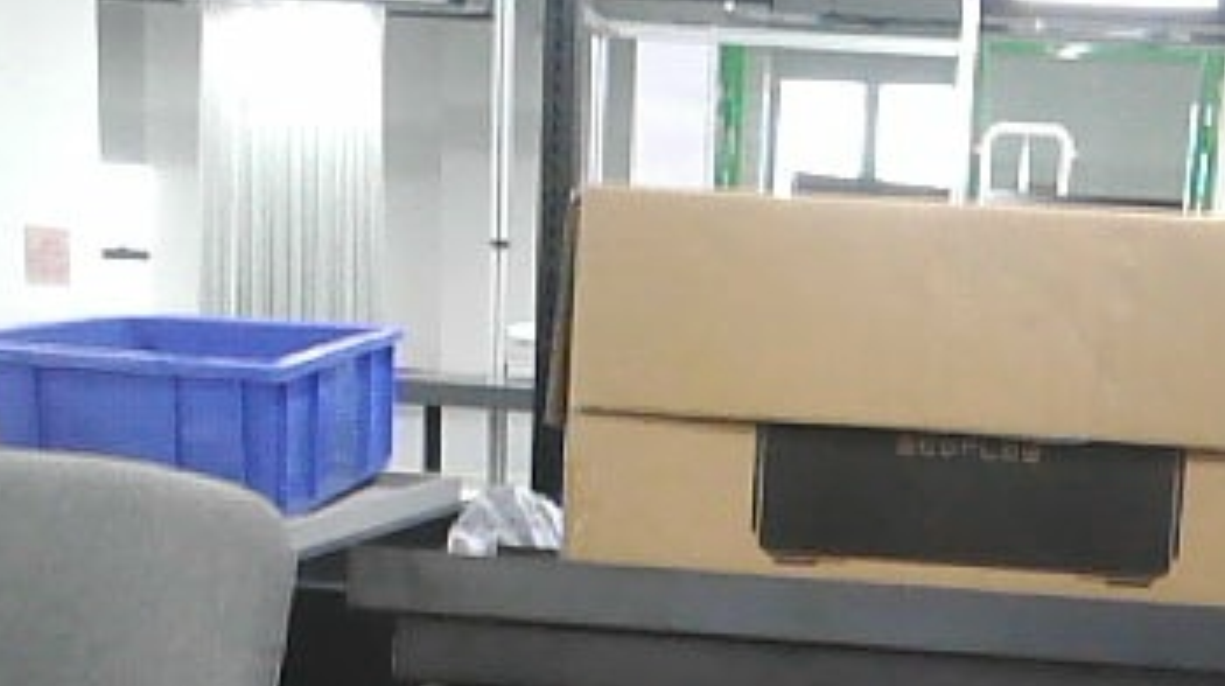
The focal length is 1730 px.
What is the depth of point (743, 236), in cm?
92.7
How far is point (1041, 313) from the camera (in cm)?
92.3
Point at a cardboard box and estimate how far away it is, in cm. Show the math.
Pixel: (880, 393)
Opposite edges: (962, 585), (986, 208)
Span in the image = √((986 − 962)² + (585 − 208)²) = 378 px
Physical span ≈ 21.0 cm
Distance from the camera = focal length × physical span / span in the image = 1730 × 21.0 / 378 = 96.1 cm
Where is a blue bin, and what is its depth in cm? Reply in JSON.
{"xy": [264, 404], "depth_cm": 134.6}
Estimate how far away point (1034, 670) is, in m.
0.955
